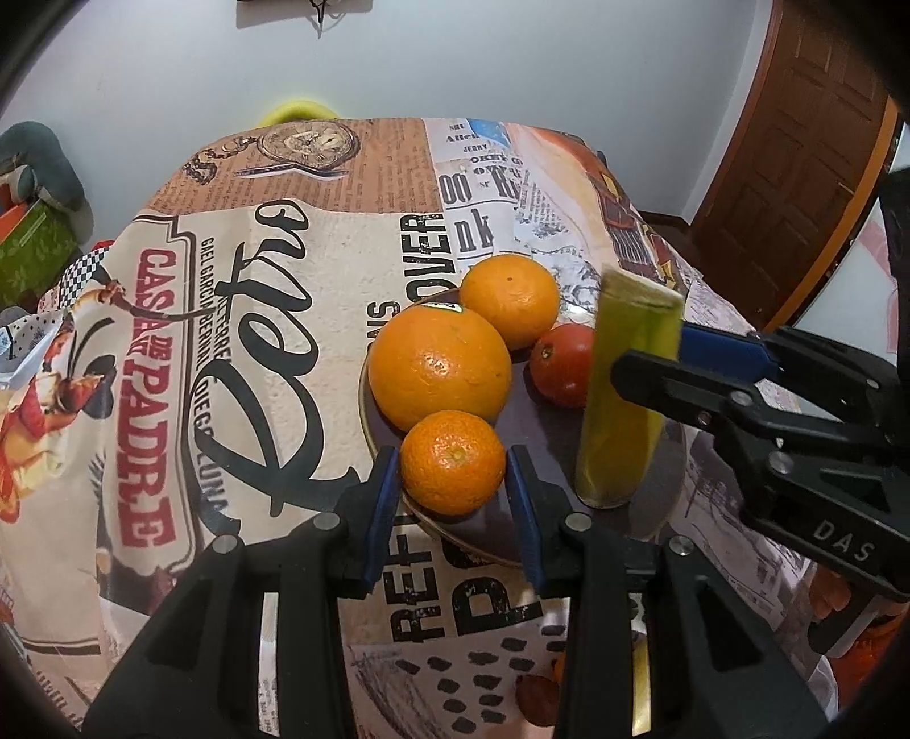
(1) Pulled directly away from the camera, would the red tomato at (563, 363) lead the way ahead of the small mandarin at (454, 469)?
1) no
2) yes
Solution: 2
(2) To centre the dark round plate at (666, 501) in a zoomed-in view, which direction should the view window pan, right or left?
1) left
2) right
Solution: 2
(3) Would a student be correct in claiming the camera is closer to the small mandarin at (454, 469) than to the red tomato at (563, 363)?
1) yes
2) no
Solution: 1
